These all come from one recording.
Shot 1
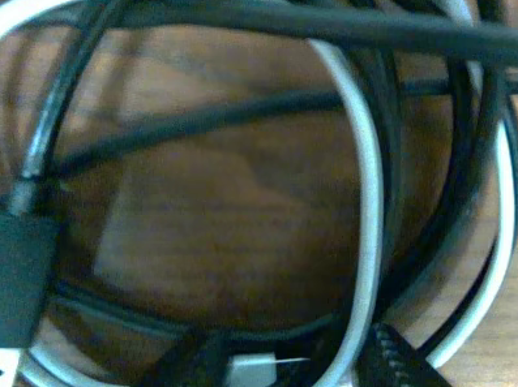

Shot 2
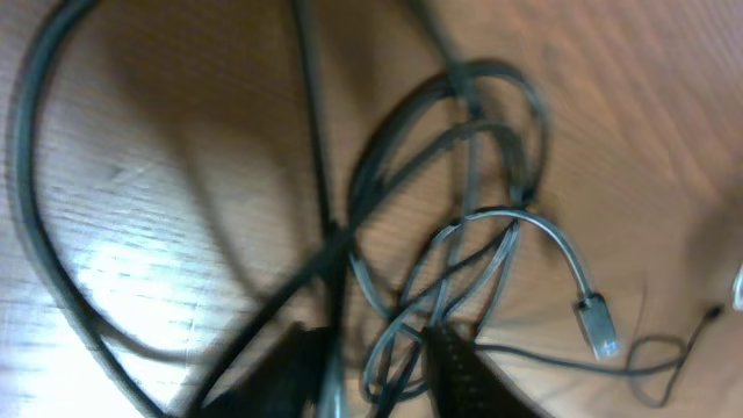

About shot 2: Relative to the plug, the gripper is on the left.
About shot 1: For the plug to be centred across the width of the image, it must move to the right.
